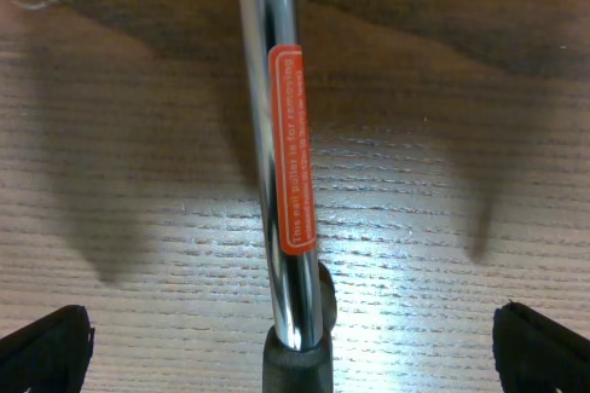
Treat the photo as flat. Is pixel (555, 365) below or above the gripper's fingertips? below
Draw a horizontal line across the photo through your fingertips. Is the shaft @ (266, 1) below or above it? above
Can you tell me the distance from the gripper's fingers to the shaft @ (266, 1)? 7.1 centimeters
